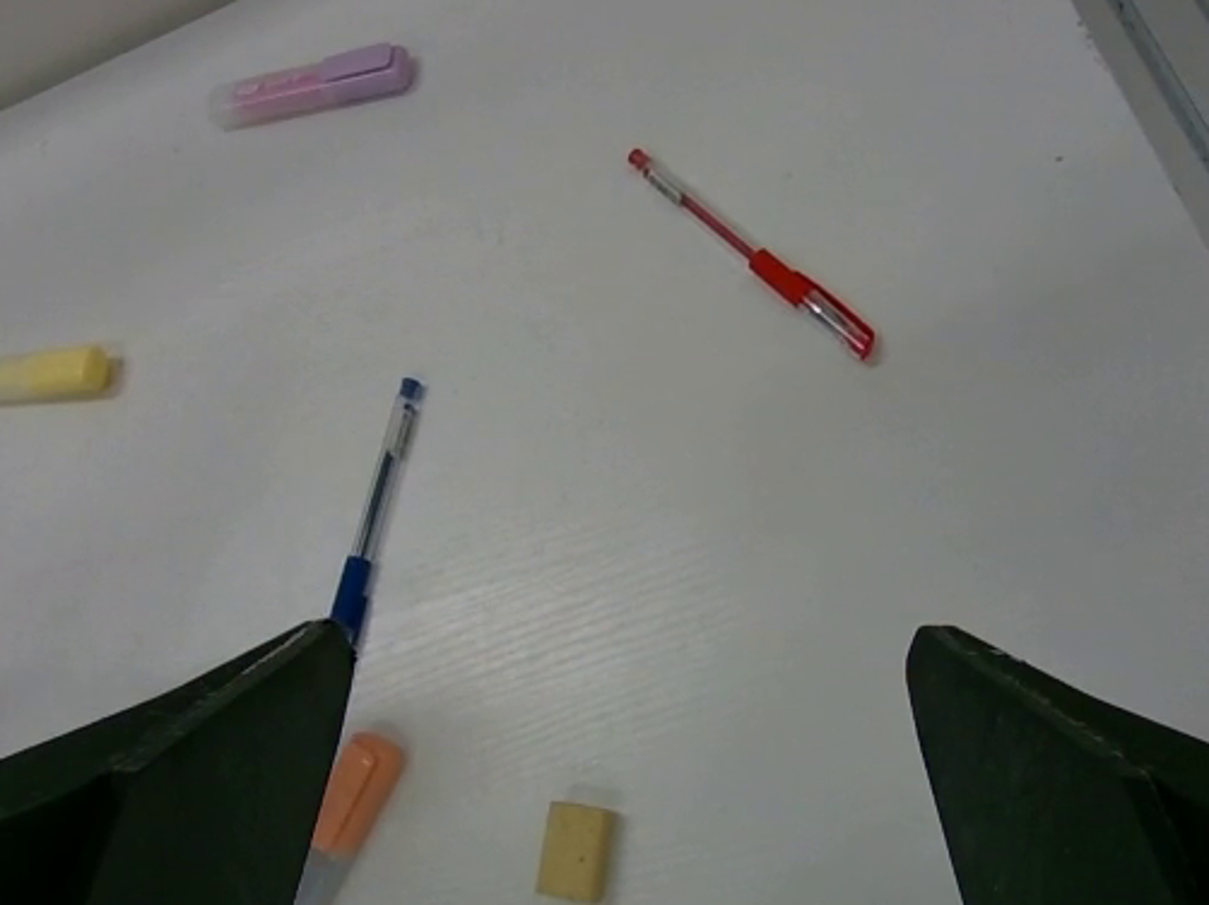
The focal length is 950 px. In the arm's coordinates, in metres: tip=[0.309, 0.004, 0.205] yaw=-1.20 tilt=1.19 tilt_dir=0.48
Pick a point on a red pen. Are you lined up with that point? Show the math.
Red pen: at (779, 275)
Where the gripper would land if lowered vertically: (787, 747)
Offset right in the image ~ 0.008 m
Offset up in the image ~ 0.186 m
Image right, in the arm's axes = (cos(yaw), sin(yaw)) = (cos(-1.20), sin(-1.20)) = (0.362, -0.932)
Image up, in the arm's axes = (-sin(yaw), cos(yaw)) = (0.932, 0.362)
Move = offset right * image right + offset up * image up = 0.008 * (0.362, -0.932) + 0.186 * (0.932, 0.362) = (0.176, 0.060) m
Goal = tip + move = (0.309, 0.004) + (0.176, 0.060) = (0.485, 0.064) m
Distance to move = sqrt(0.176**2 + 0.060**2) = 0.186 m
Lined up (within 0.02 m)? 0.186 >= 0.02, so no
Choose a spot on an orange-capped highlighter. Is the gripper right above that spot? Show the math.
Orange-capped highlighter: at (367, 773)
Where the gripper would land if lowered vertically: (787, 747)
Offset right in the image ~ -0.158 m
Offset up in the image ~ -0.007 m
Image right, in the arm's axes = (cos(yaw), sin(yaw)) = (cos(-1.20), sin(-1.20)) = (0.362, -0.932)
Image up, in the arm's axes = (-sin(yaw), cos(yaw)) = (0.932, 0.362)
Move = offset right * image right + offset up * image up = -0.158 * (0.362, -0.932) + (-0.007) * (0.932, 0.362) = (-0.064, 0.145) m
Goal = tip + move = (0.309, 0.004) + (-0.064, 0.145) = (0.245, 0.149) m
Distance to move = sqrt((-0.064)**2 + 0.145**2) = 0.158 m
Lined up (within 0.02 m)? 0.158 >= 0.02, so no
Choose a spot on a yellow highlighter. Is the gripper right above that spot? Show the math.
Yellow highlighter: at (71, 371)
Where the gripper would land if lowered vertically: (787, 747)
Offset right in the image ~ -0.341 m
Offset up in the image ~ 0.188 m
Image right, in the arm's axes = (cos(yaw), sin(yaw)) = (cos(-1.20), sin(-1.20)) = (0.362, -0.932)
Image up, in the arm's axes = (-sin(yaw), cos(yaw)) = (0.932, 0.362)
Move = offset right * image right + offset up * image up = -0.341 * (0.362, -0.932) + 0.188 * (0.932, 0.362) = (0.052, 0.386) m
Goal = tip + move = (0.309, 0.004) + (0.052, 0.386) = (0.361, 0.390) m
Distance to move = sqrt(0.052**2 + 0.386**2) = 0.389 m
Lined up (within 0.02 m)? 0.389 >= 0.02, so no
